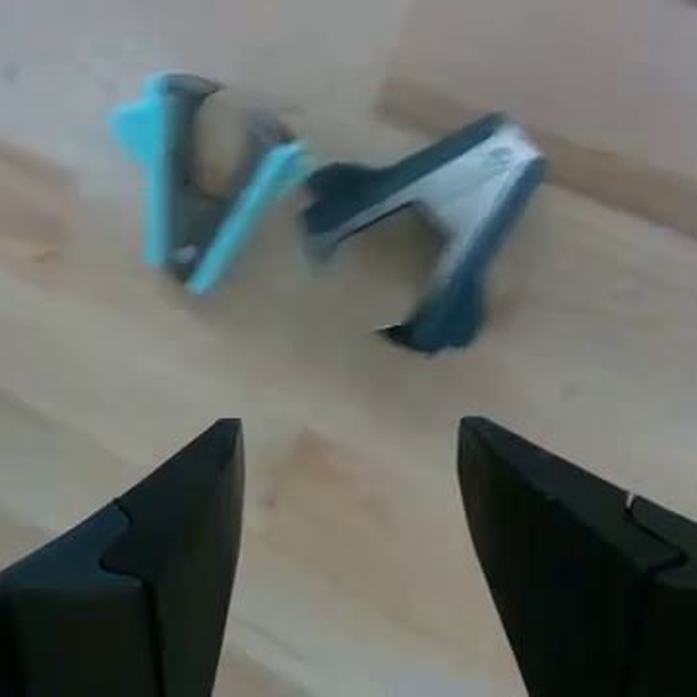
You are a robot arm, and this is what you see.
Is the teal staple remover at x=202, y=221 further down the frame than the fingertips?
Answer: No.
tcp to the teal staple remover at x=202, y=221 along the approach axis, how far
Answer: 3.1 in.
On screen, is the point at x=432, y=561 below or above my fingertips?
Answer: Below.
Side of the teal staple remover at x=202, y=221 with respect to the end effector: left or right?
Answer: Left.
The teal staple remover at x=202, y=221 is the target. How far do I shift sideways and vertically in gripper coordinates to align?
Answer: 1.5 in left, then 1.0 in up.
